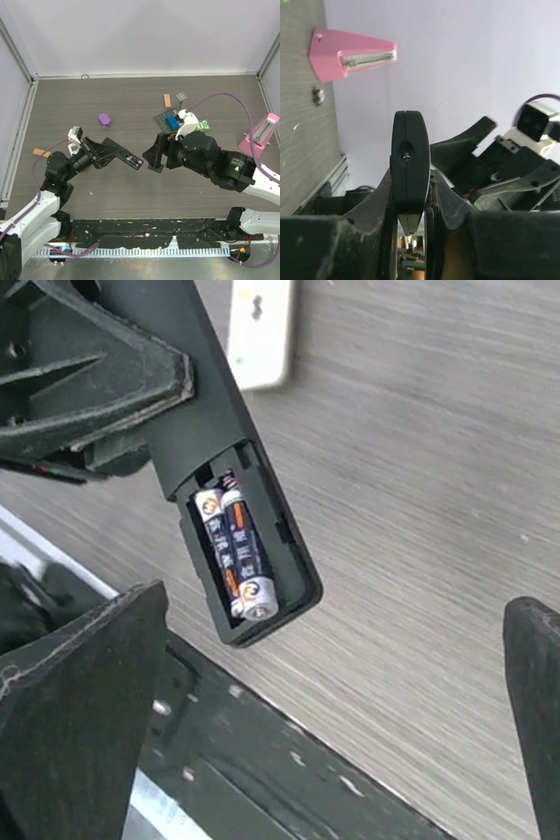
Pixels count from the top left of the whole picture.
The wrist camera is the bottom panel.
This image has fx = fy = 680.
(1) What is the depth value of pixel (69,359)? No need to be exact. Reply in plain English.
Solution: 243 mm from the camera.
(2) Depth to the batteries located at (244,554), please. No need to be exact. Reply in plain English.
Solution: Somewhere near 208 mm.
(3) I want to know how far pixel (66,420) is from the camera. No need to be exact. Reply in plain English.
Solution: 235 mm from the camera.
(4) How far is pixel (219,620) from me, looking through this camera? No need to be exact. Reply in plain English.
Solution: Roughly 214 mm.
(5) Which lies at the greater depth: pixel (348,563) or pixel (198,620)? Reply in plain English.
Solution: Pixel (198,620) is deeper.
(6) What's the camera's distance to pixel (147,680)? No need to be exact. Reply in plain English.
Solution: 145 mm, roughly.
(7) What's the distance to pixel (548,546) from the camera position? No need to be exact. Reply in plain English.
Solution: Approximately 374 mm.
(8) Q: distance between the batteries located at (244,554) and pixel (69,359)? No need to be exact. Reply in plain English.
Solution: 99 mm or so.
